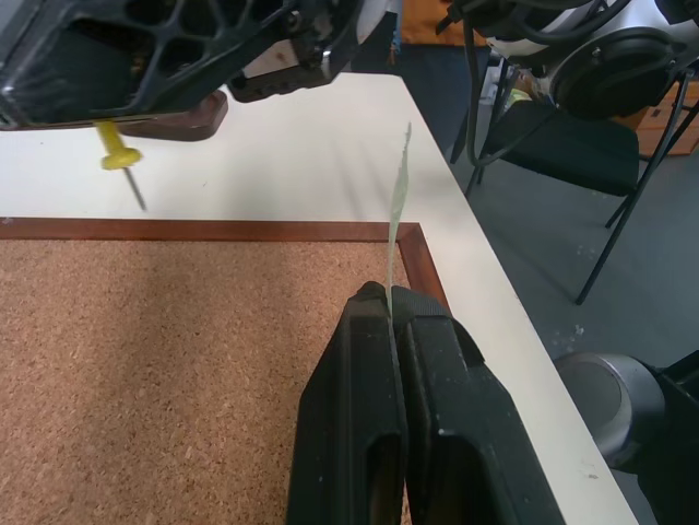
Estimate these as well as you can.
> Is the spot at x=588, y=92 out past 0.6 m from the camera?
Nope.
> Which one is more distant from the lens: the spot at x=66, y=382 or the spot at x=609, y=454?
The spot at x=609, y=454.
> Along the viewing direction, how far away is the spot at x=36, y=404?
About 0.175 m.
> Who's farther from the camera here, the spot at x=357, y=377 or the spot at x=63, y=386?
The spot at x=63, y=386.
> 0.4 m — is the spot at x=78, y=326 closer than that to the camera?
Yep.
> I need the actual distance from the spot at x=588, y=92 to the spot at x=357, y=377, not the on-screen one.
About 0.274 m.
